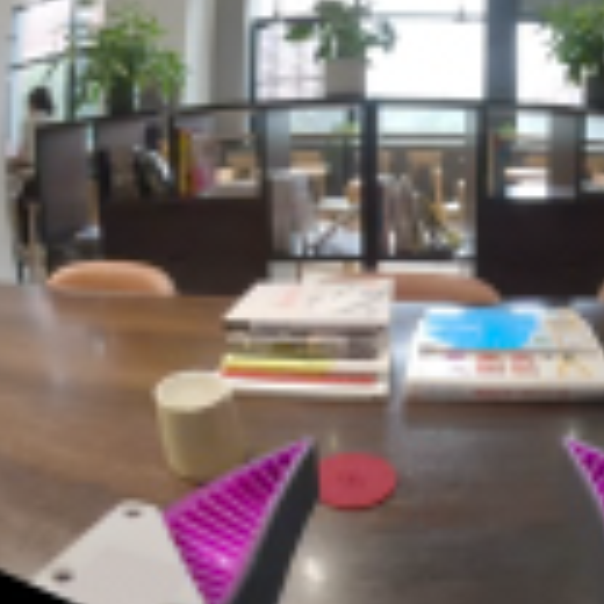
- camera to point (159, 66) distance pls
(Unit: centimetres) Answer in JSON.
- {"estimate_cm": 198.3}
- From where this photo was taken, how far away is the dark wooden table @ (450, 560) in centimetres? Answer in JSON.
- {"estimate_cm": 37.6}
- Estimate depth: the yellow-green cup @ (200, 421). (Unit: centimetres) Answer in JSON.
- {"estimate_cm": 48.7}
- As seen in the photo, which lies farther from the camera: point (182, 194) or point (380, 455)? Answer in JSON.
- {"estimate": "point (182, 194)"}
- How far apart are point (531, 2) and the dark wooden table @ (450, 560) in real space, point to point in centimetres? Answer in JSON.
- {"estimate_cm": 663.4}
